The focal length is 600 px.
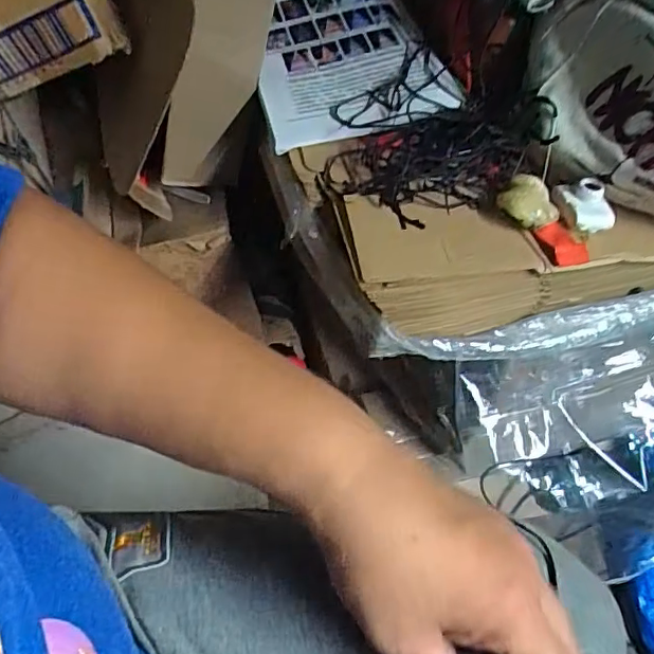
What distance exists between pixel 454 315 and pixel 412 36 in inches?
10.58

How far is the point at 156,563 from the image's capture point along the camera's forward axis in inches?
11.55

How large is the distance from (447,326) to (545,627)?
0.223 meters

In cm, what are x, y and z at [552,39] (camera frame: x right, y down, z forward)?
(16.2, -20.6, 43.0)

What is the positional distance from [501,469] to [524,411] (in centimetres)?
4.5

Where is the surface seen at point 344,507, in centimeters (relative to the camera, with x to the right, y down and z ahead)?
(0.7, 6.8, 22.6)

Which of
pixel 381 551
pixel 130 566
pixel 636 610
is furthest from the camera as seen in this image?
pixel 636 610

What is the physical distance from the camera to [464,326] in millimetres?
420

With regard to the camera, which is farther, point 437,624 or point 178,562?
point 178,562

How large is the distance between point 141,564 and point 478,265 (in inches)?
10.86

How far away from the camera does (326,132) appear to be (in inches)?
18.60

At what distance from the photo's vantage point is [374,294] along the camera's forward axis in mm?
400

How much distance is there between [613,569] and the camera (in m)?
0.443

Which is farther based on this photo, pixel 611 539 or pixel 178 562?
pixel 611 539

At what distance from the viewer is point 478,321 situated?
423 mm

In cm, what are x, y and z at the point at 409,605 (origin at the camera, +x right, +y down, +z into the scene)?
(3.1, 10.4, 22.4)

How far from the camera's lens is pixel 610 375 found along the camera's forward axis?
43.9 cm

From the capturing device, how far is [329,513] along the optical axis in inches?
8.97

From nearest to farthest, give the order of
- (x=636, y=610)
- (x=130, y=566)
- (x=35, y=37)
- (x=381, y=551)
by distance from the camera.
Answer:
1. (x=381, y=551)
2. (x=130, y=566)
3. (x=35, y=37)
4. (x=636, y=610)

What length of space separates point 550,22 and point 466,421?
29.4 centimetres

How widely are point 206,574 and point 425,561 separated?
12.2 cm

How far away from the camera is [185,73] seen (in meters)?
0.570

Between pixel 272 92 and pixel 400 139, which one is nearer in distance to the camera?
pixel 400 139
